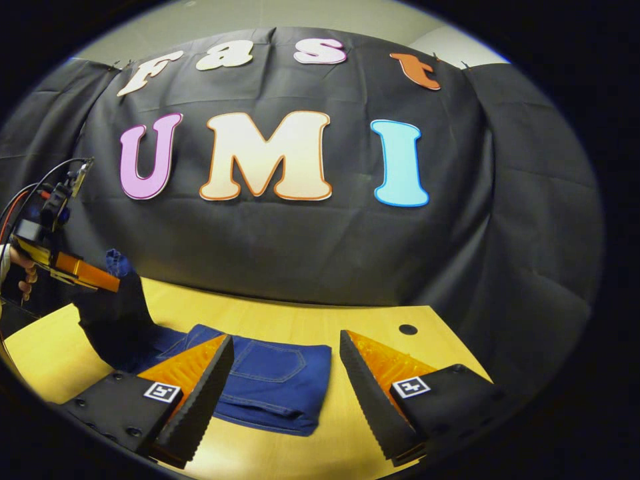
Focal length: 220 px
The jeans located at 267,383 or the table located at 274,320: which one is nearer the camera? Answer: jeans
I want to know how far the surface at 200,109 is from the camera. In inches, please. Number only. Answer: 20.1
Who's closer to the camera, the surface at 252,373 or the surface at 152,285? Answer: surface at 252,373
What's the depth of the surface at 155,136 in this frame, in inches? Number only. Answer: 19.6
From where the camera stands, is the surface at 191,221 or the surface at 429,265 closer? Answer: surface at 191,221
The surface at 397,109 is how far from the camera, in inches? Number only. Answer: 22.3
